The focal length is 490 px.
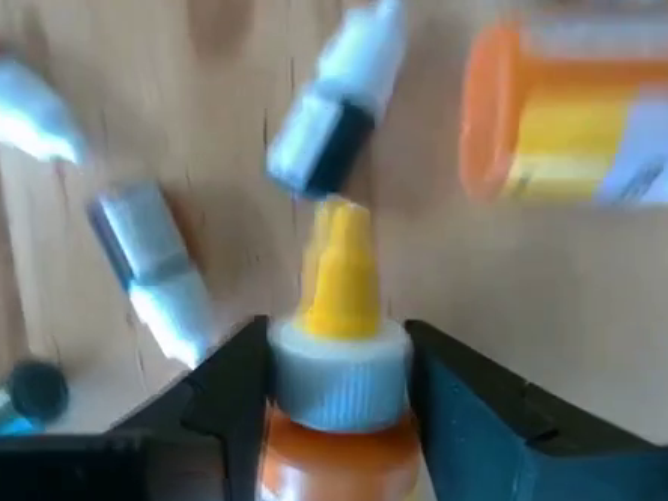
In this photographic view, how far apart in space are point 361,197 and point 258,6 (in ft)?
0.174

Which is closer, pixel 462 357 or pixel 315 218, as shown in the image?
pixel 462 357

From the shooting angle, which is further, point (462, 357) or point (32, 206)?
point (32, 206)

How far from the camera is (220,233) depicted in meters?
0.125

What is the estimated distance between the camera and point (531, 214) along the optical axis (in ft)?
0.395

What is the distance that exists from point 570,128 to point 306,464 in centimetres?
7.4

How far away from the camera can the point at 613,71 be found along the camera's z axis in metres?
0.084

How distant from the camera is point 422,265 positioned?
123 mm

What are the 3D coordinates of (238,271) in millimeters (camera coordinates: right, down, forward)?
(-25, 5, 125)

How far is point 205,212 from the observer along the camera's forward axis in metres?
0.124

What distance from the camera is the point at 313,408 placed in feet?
0.278

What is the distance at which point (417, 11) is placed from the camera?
117 mm

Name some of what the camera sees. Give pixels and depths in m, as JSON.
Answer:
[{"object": "orange bottle", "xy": [337, 435], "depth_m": 0.087}]

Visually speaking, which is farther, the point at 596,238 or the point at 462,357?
the point at 596,238

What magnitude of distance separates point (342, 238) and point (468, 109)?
4.6cm

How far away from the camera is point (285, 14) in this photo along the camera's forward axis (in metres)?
0.119

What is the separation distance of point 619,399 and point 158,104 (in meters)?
0.137

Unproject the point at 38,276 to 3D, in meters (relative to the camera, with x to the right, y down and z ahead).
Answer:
(-0.081, 0.007, 0.129)
